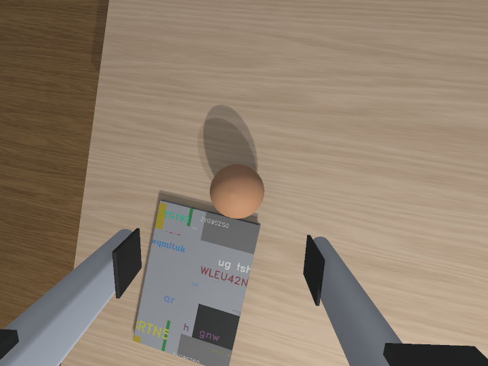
Q: Hey, is the ball within 30 centimeters of your fingertips right now? True or false?
A: true
Q: To aim the TCP right at the book, is that up or down in the image?
A: down
Q: What about the spot at pixel 227,232, within 50 centimeters of the jaw tips? True or false?
A: true
Q: Relative to the claw's center line in the wrist camera, how far up or down is the spot at pixel 333,149 in centimeters? No need to be exact. Leave out the unit. Count up as positive.
A: +2
